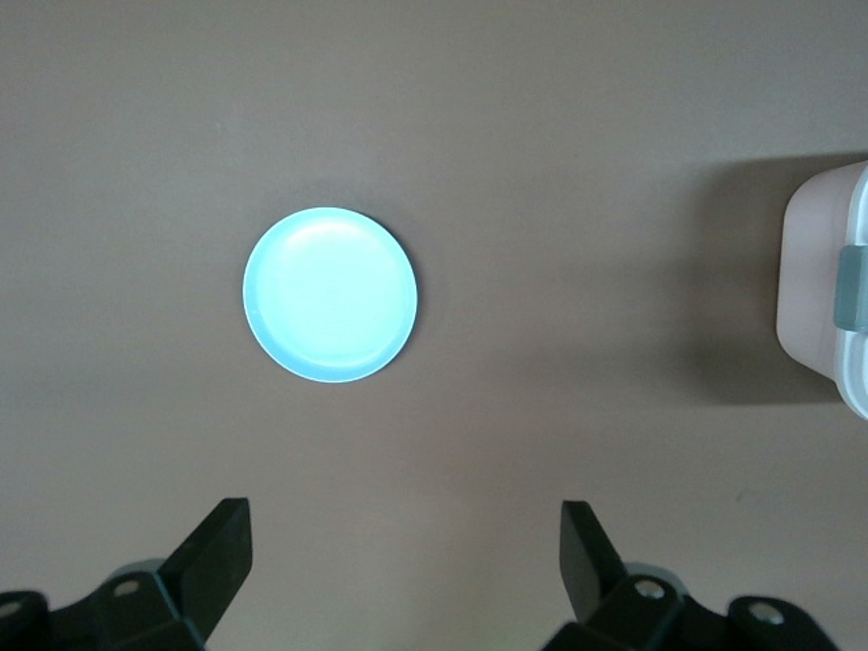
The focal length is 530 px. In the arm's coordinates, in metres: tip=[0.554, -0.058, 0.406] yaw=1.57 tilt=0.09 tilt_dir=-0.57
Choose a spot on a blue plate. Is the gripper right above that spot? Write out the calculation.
Blue plate: at (330, 281)
Spot straight below the gripper: (446, 328)
Gap right in the picture ≈ -0.123 m
Gap up in the picture ≈ 0.052 m
Picture right, in the arm's axes = (cos(yaw), sin(yaw)) = (cos(1.57), sin(1.57)) = (0.001, 1.000)
Picture up, in the arm's axes = (-sin(yaw), cos(yaw)) = (-1.000, 0.001)
Move = gap right × picture right + gap up × picture up = -0.123 × (0.001, 1.000) + 0.052 × (-1.000, 0.001) = (-0.052, -0.123) m
New position = tip + move = (0.554, -0.058) + (-0.052, -0.123) = (0.502, -0.181) m
Length of the move = √((-0.052)² + (-0.123)²) = 0.134 m
Lined up (within 0.02 m)? 0.134 ≥ 0.02, so no
